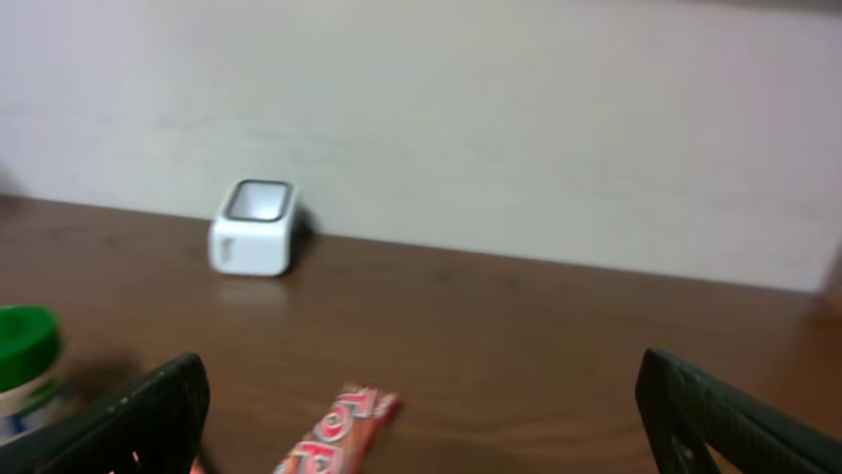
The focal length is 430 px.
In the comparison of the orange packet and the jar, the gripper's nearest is the orange packet.
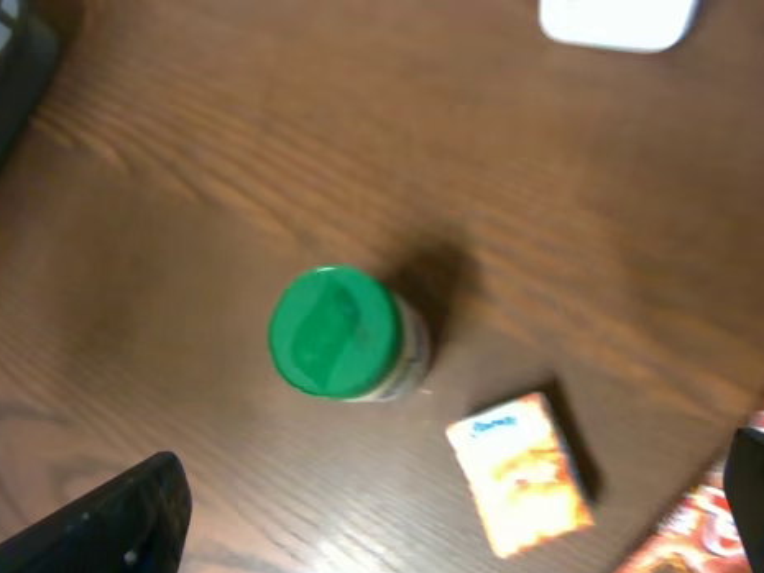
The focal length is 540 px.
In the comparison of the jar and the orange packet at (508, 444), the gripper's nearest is the jar.
